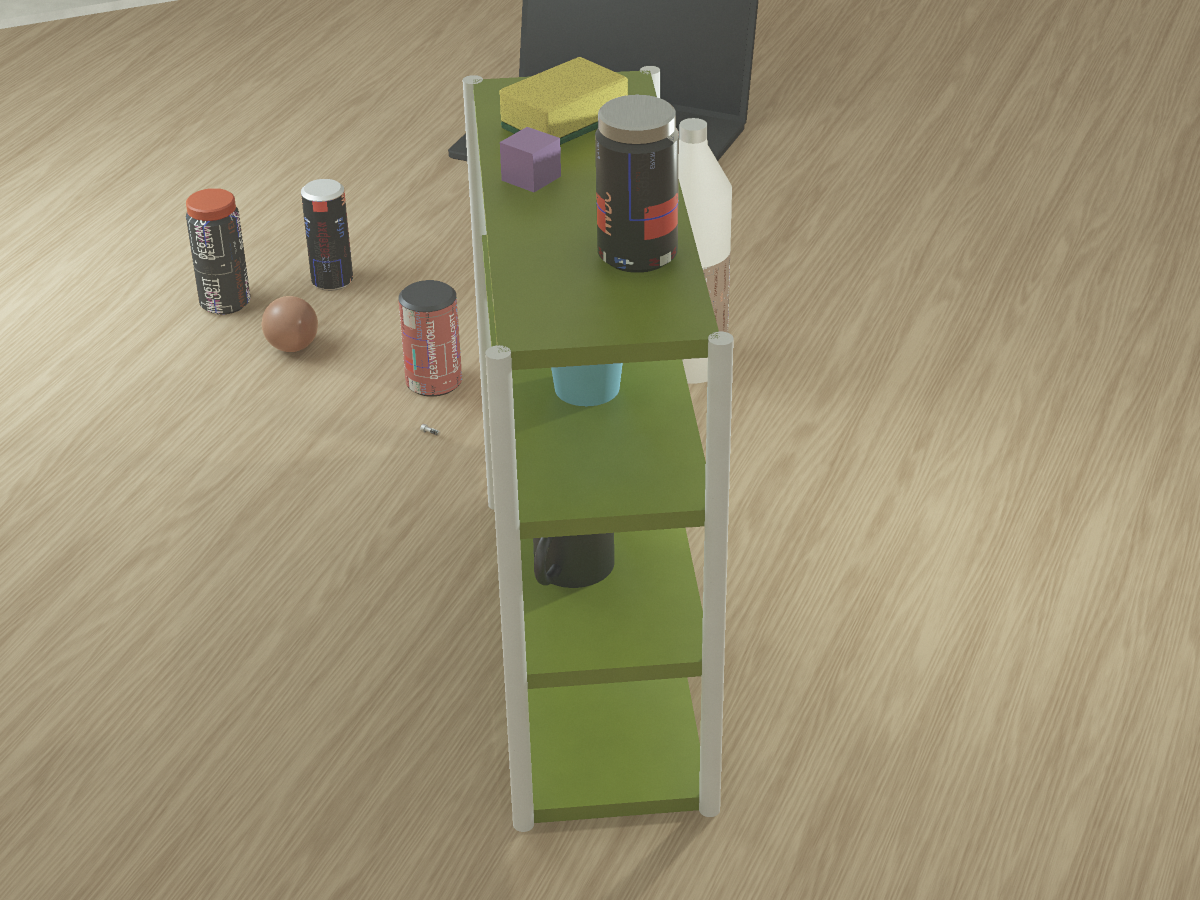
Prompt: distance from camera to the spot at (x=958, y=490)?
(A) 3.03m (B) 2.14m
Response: (B)

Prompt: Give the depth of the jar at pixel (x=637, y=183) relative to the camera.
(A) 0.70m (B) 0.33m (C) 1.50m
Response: (C)

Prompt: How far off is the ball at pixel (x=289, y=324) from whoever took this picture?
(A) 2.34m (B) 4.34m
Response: (A)

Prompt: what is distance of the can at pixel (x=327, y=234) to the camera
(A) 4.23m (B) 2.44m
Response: (B)

